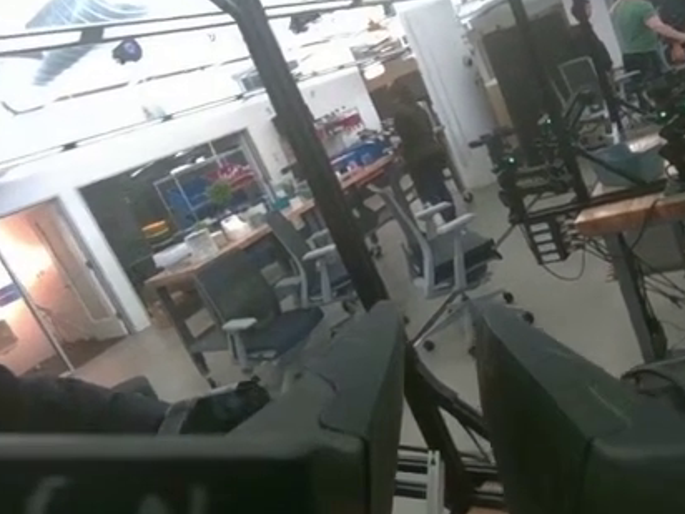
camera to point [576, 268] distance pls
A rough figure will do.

about 11 ft

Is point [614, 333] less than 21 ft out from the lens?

yes

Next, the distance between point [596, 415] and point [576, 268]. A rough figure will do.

about 12 ft

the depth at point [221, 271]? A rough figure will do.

about 12 ft

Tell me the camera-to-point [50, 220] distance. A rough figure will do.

about 14 ft

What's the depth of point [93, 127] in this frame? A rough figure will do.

about 13 ft

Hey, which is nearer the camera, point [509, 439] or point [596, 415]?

point [596, 415]

